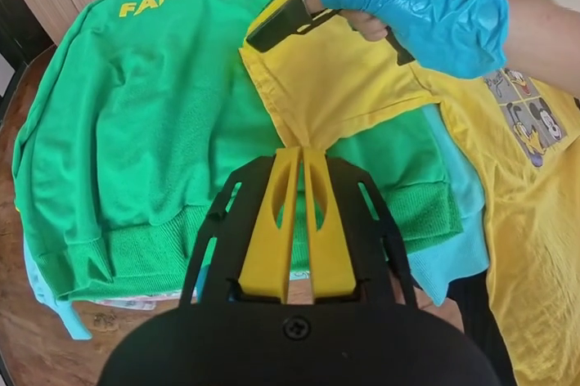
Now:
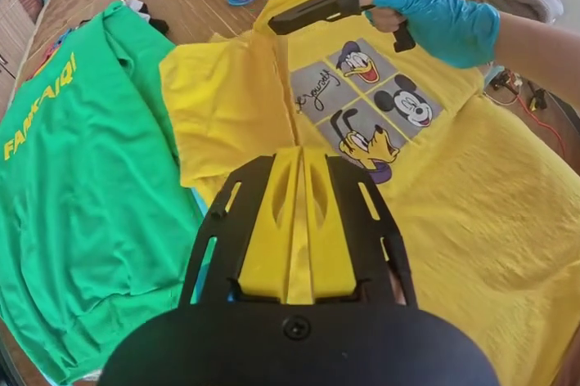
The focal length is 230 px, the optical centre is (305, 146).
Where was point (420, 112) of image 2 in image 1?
[554, 129]
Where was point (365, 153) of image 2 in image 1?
[527, 140]
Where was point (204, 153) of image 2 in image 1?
[436, 82]
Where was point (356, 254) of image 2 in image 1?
on the gripper
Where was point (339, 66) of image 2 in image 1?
[506, 73]
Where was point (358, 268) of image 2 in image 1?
on the gripper
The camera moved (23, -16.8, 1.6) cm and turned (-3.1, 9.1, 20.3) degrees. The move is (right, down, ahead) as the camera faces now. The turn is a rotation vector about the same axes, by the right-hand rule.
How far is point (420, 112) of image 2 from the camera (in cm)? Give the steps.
Same point in image 1: (554, 129)
Lens distortion: too large to triangulate
Depth by eye ≈ 36.9 cm
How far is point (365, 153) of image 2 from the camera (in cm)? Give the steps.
Same point in image 1: (527, 140)
Lens distortion: too large to triangulate
Depth by eye ≈ 33.8 cm
